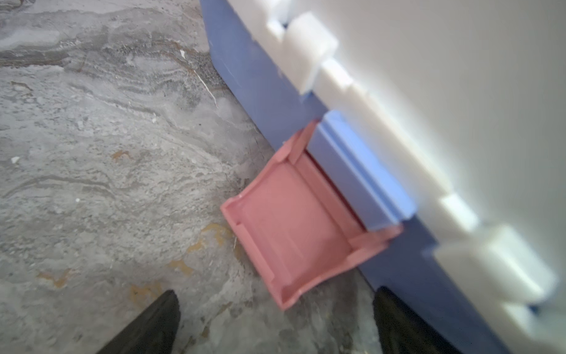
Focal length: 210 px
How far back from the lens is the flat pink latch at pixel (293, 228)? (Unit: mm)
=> 84
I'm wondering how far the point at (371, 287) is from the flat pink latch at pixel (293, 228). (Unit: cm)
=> 6.5
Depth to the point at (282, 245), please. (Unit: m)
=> 0.086
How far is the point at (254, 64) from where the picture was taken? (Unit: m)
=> 0.092
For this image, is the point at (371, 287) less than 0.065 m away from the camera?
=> nope
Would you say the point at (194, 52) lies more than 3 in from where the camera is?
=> yep
